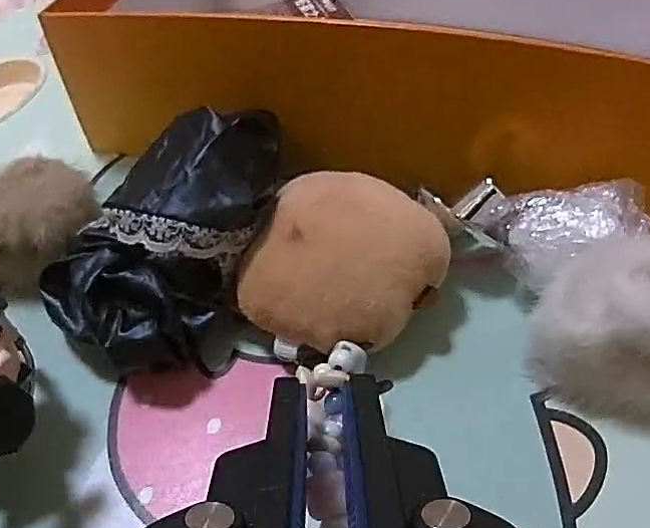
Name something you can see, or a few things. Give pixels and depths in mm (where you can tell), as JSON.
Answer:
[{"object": "bead string", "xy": [325, 455]}, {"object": "orange box", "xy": [403, 95], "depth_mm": 172}]

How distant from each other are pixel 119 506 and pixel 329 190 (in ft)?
0.33

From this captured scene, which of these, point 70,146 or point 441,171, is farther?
point 70,146

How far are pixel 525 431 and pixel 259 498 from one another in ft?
0.29

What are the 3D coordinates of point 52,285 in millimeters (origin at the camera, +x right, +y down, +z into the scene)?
(-78, 7, 166)

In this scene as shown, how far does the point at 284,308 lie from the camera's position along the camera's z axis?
6.10 inches

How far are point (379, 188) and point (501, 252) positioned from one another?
3.9 centimetres

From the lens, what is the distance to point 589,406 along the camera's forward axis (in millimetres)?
151

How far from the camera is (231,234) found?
0.523ft

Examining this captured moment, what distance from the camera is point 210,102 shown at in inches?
7.85

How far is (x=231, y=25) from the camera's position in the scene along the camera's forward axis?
0.17m

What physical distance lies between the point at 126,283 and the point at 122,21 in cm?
9.0

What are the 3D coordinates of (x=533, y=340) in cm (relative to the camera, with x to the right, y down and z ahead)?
(5.4, 2.0, 15.5)

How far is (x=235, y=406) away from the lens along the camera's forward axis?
0.16 m

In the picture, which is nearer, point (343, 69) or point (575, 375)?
point (575, 375)

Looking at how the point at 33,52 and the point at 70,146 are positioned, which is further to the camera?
the point at 33,52

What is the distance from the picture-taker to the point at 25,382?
149 millimetres

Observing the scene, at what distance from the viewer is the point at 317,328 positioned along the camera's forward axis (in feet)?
0.50
